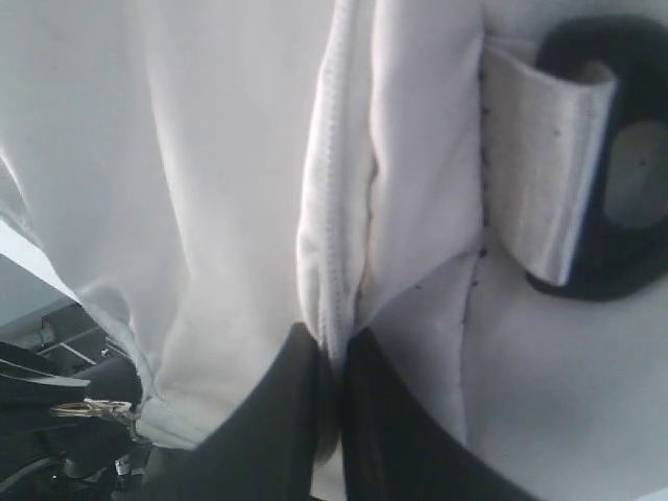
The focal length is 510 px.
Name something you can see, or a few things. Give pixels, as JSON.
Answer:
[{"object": "black strap ring", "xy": [617, 157]}]

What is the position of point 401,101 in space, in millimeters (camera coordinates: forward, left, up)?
(103, -14, 25)

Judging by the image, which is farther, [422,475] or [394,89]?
[394,89]

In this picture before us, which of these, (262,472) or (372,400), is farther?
(372,400)

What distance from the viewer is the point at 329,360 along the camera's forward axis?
10.3 centimetres

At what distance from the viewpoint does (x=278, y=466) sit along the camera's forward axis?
0.07 m

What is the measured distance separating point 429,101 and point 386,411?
6.1cm

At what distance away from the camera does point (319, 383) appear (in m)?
0.10

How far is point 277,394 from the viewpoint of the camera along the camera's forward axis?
8.5cm

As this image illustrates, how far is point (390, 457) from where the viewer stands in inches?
2.70

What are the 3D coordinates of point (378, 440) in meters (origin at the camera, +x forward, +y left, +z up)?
(0.073, -0.006, -0.030)

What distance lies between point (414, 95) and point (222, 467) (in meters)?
0.08

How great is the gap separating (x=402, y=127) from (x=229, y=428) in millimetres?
65

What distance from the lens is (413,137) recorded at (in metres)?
0.11

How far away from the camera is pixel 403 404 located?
0.08 m

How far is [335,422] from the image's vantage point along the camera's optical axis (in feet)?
0.35
